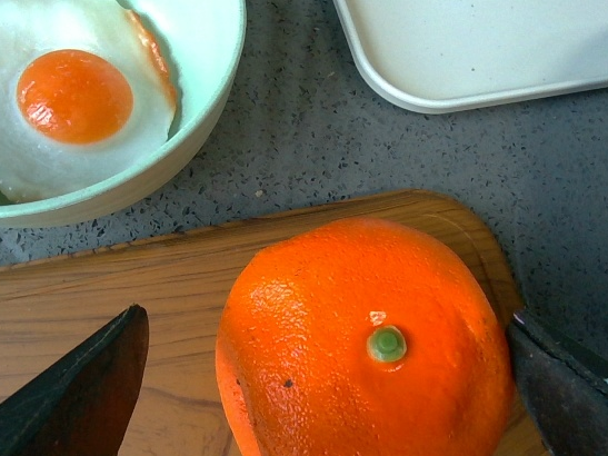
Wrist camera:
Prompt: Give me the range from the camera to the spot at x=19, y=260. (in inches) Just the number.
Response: 5.9

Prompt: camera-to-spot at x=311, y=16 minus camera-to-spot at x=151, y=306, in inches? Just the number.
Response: 2.6

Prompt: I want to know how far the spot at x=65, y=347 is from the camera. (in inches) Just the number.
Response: 5.3

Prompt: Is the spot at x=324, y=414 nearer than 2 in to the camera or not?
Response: No

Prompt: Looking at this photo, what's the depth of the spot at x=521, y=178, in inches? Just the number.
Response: 7.3

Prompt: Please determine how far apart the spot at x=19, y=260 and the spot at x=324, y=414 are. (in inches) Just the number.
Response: 4.9

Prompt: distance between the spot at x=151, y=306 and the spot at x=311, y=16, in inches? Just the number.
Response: 5.9

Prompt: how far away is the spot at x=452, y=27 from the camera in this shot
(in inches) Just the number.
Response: 8.3

